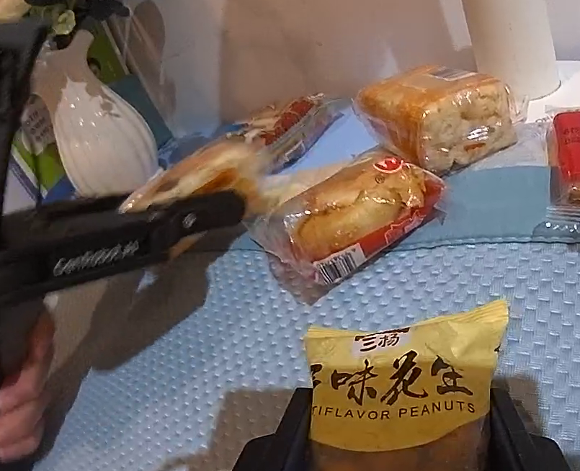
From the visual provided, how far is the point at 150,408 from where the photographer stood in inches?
6.96

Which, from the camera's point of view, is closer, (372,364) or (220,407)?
(372,364)

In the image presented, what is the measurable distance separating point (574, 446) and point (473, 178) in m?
0.11

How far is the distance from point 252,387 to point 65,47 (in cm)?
33.0

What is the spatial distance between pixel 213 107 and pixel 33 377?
0.35 meters

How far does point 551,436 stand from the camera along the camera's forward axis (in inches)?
3.63

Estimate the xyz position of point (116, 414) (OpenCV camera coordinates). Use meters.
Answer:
(-0.085, 0.079, 0.186)

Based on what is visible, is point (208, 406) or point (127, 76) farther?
point (127, 76)

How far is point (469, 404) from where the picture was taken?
87 mm

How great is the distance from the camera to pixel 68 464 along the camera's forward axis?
0.581 ft

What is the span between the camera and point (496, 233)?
148 millimetres

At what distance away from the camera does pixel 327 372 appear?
10.5 cm

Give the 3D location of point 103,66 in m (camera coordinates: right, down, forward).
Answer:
(-0.219, -0.190, 0.448)

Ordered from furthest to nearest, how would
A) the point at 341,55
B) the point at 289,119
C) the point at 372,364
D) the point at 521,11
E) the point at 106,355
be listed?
the point at 341,55 > the point at 289,119 > the point at 106,355 > the point at 521,11 > the point at 372,364

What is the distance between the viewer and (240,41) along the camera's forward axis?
1.253 ft

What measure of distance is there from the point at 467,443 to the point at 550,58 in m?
0.21

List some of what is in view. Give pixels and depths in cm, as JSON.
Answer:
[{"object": "yellow peanut packet", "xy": [399, 438], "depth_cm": 8.6}]

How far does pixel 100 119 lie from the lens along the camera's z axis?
0.36 metres
